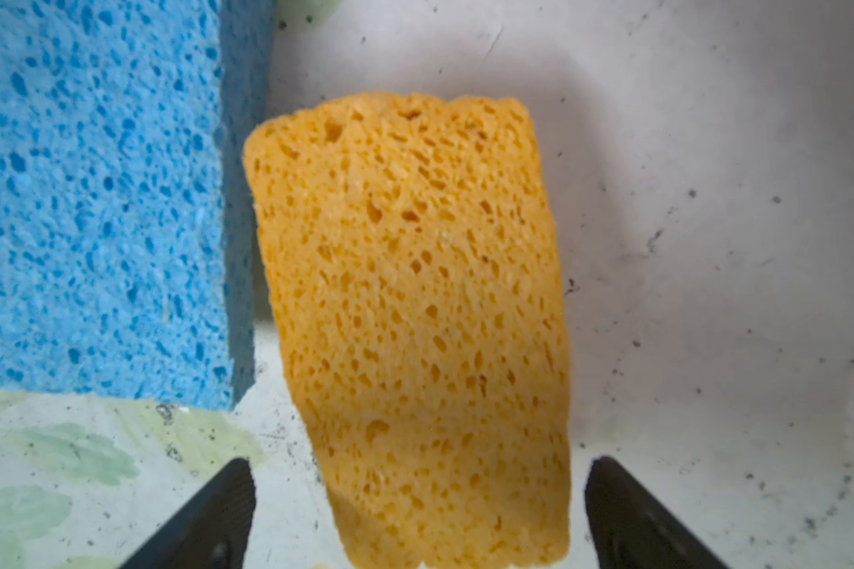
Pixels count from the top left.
Input: What's the approach distance from the fingertips to the blue sponge at (77, 0)? Reply in plain English.
Output: The approach-axis offset between the TCP and the blue sponge at (77, 0) is 0.035 metres.
Input: Is the target, the blue sponge at (77, 0), left or right of where the fingers are? Reply in plain English.
Output: In the photo, the blue sponge at (77, 0) is found to the left of the gripper.
Input: Teleop check: in the wrist view, should I jog up or down to line up with the blue sponge at (77, 0), and how far? Reply in plain English.
Output: On the wrist cam picture, the blue sponge at (77, 0) is away from where the fingers aim, vertically, by 0.094 metres up.
